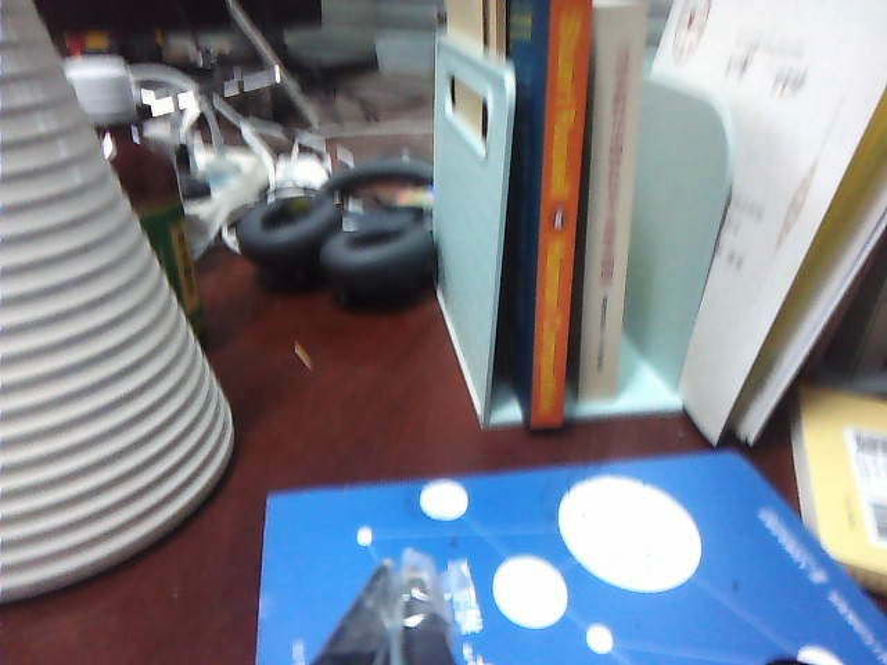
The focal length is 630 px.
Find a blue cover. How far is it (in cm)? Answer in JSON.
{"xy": [688, 564], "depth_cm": 24.7}
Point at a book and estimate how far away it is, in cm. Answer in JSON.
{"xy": [614, 103], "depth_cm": 27.9}
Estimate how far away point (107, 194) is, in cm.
23.7
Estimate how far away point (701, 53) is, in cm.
36.6
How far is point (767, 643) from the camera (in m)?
0.22
